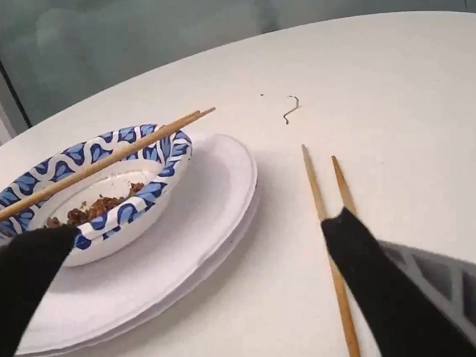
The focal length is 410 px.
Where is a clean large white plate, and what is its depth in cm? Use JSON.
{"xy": [107, 294], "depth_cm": 25.8}
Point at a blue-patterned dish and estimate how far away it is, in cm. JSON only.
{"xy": [115, 233], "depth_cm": 25.2}
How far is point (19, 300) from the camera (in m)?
0.086
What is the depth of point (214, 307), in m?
0.232
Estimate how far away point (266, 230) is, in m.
0.282
